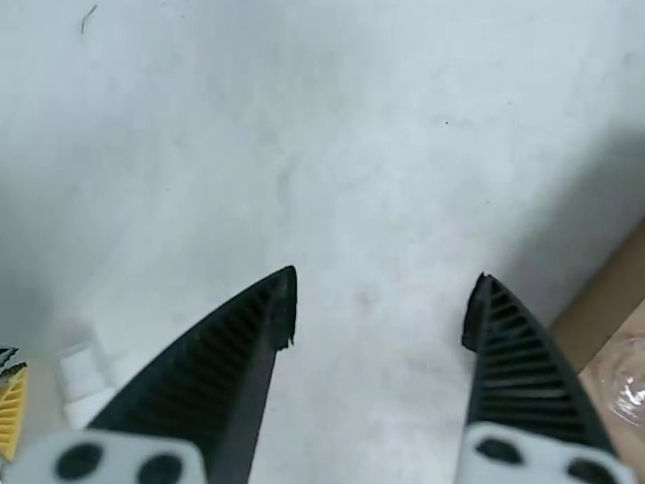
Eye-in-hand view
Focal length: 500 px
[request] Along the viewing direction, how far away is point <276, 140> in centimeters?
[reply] 25.8 centimetres
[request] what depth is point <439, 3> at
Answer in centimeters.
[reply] 25.3 centimetres
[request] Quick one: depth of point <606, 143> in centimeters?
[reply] 24.6 centimetres
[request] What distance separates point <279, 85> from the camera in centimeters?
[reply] 25.9 centimetres
